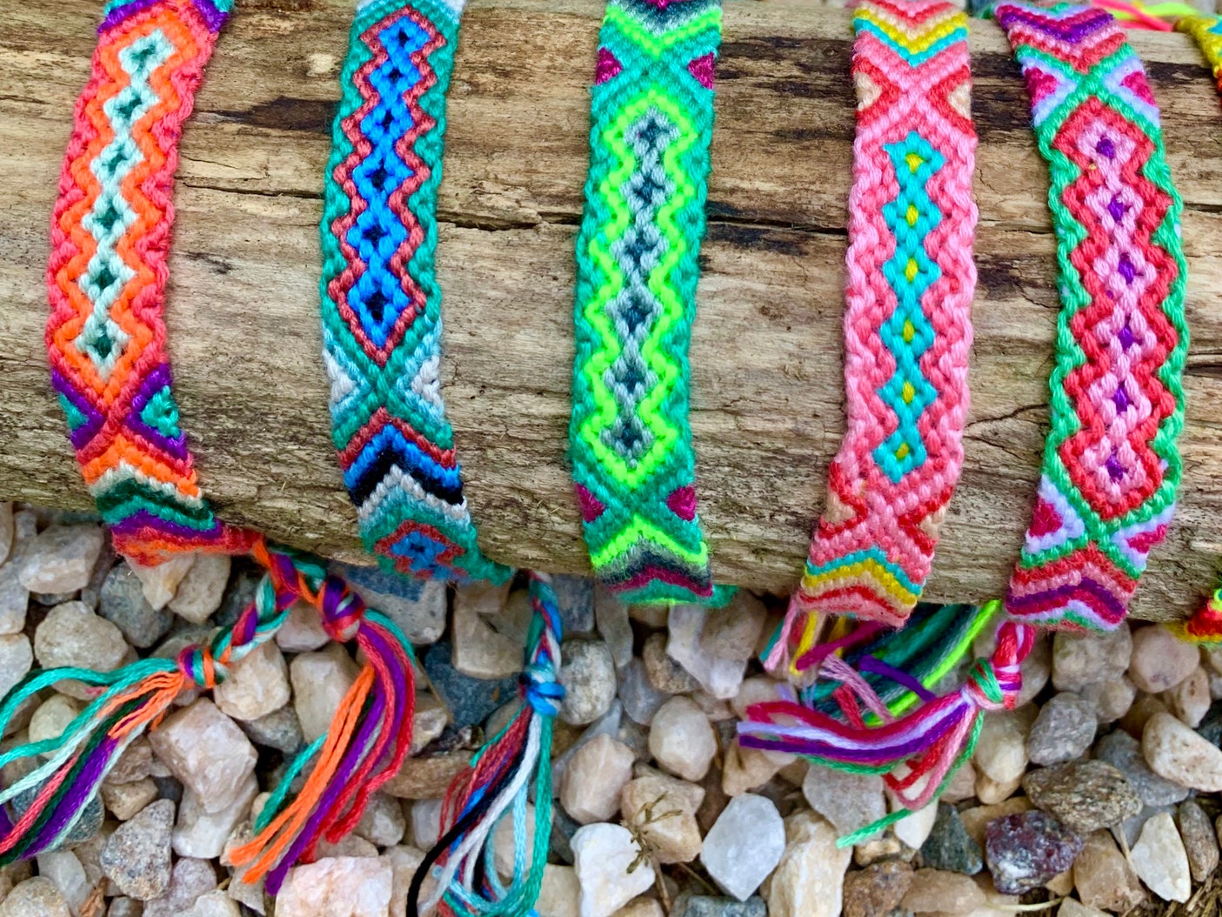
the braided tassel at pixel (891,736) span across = 0.8 inches
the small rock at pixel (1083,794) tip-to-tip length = 0.7 inches
